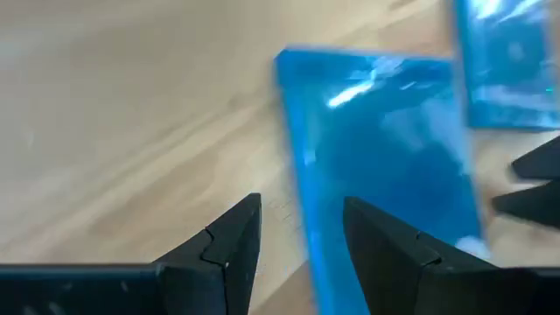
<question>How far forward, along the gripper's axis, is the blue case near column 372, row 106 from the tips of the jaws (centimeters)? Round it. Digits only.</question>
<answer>8</answer>
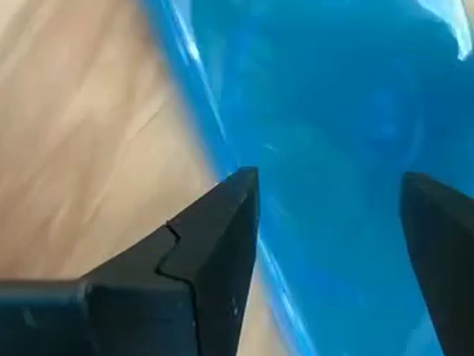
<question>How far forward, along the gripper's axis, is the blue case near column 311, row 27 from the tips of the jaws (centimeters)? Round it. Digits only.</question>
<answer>5</answer>
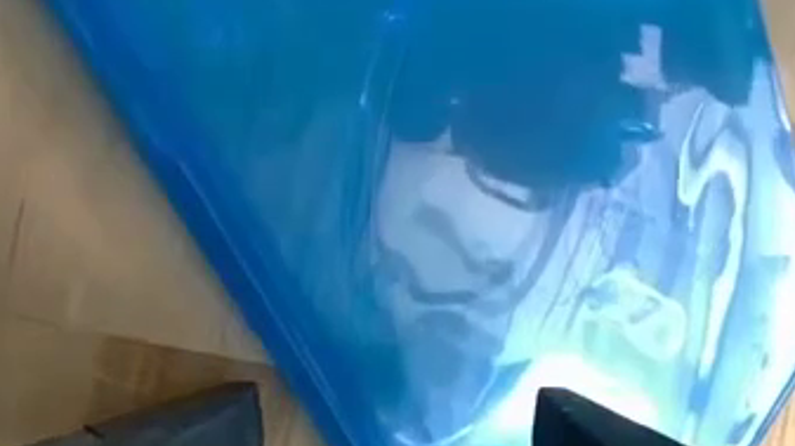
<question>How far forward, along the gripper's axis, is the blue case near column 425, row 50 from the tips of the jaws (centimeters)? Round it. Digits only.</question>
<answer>3</answer>
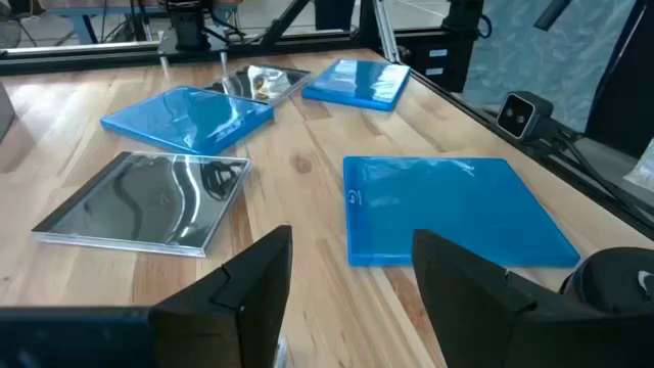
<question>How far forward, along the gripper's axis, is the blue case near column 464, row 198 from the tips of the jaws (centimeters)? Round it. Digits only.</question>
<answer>18</answer>
